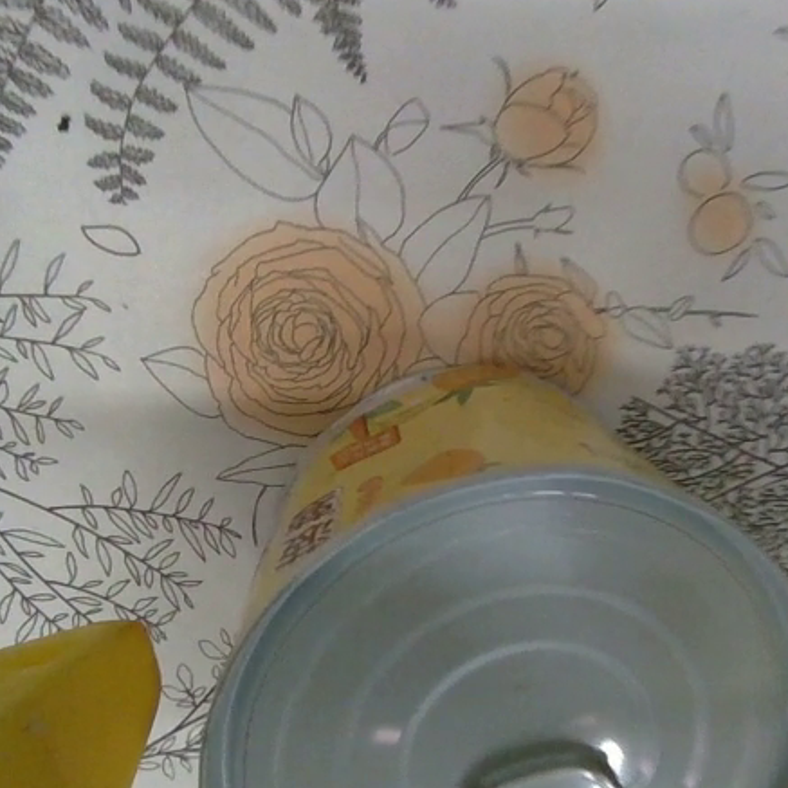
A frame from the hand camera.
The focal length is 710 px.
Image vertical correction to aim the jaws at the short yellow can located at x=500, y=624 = up
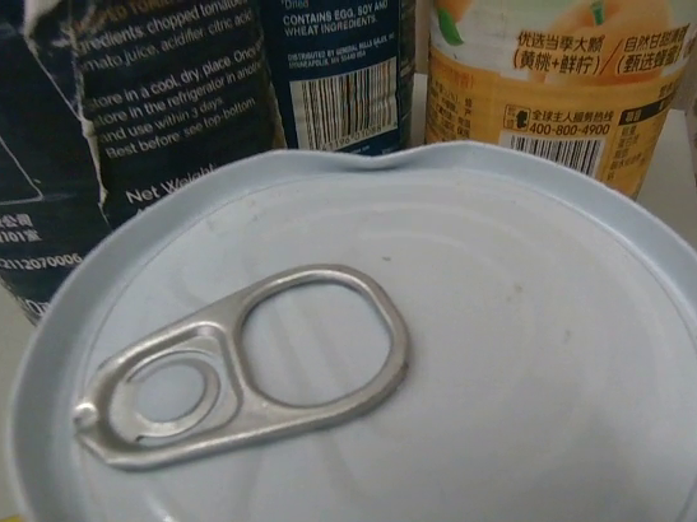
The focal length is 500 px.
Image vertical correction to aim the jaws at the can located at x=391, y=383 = up
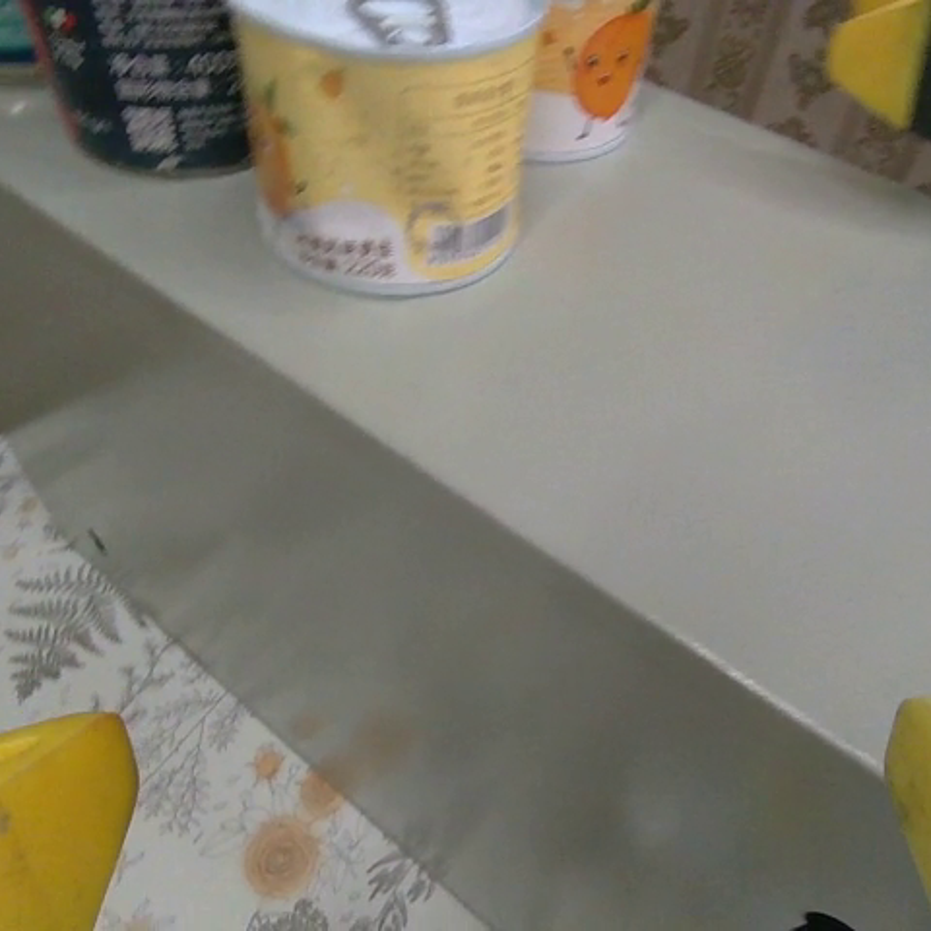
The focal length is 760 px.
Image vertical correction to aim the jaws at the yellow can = up
